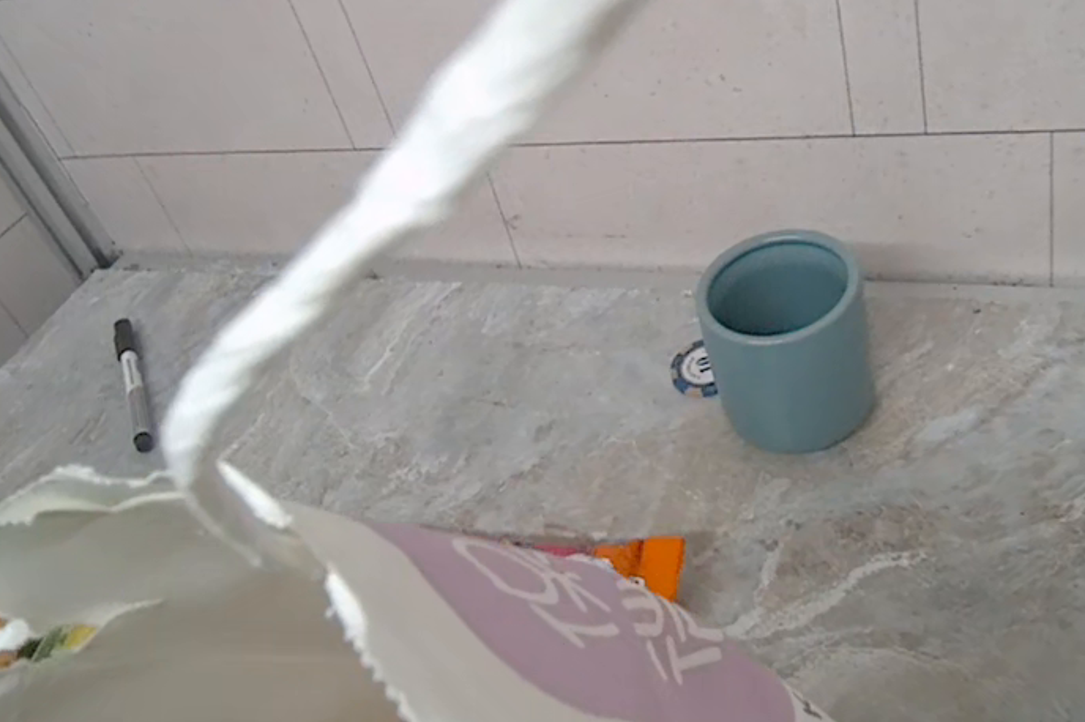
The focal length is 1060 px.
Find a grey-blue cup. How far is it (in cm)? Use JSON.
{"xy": [776, 287], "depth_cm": 51.8}
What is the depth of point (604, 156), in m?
0.64
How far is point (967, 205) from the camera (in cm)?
56.8
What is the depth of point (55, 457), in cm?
66.8
